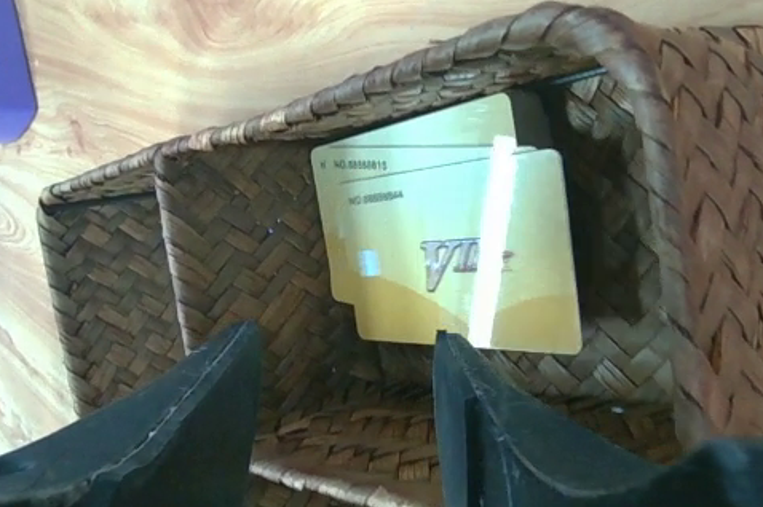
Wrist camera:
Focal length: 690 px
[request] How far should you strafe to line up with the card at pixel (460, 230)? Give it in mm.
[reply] 32 to the right
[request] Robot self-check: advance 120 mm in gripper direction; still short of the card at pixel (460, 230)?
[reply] No
